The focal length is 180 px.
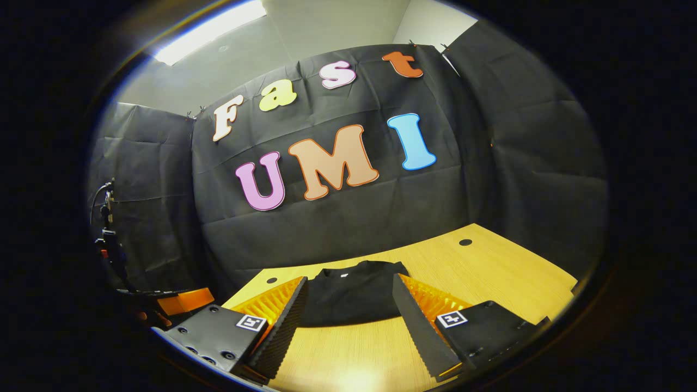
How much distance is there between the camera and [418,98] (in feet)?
2.176

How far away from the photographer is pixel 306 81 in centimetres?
70.7

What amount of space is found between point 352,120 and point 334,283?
2.541 feet

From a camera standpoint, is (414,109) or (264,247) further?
(264,247)

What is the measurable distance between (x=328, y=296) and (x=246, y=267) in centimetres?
67.2

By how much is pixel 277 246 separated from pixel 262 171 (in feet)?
1.444

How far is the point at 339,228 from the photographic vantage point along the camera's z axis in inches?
32.05

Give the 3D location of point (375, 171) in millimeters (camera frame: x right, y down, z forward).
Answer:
(136, -209, 753)

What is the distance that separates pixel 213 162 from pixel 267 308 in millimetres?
1163

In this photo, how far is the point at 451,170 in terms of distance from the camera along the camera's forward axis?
710 mm

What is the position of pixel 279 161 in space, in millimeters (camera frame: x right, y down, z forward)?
(-312, -281, 792)

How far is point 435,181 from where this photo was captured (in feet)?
2.392

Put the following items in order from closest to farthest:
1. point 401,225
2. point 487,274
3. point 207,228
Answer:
point 487,274, point 401,225, point 207,228

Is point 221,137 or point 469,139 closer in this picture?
point 469,139

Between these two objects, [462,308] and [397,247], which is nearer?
[462,308]

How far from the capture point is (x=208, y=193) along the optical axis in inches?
34.68

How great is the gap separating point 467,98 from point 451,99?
0.151 meters

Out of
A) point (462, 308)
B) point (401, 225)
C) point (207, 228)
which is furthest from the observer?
point (207, 228)

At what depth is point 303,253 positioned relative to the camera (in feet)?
2.810

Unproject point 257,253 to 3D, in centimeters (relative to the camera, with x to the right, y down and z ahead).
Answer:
(-48.0, 25.0, 88.8)

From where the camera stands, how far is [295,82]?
2.331 feet

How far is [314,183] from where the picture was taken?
790 millimetres

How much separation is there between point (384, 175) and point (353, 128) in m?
0.278
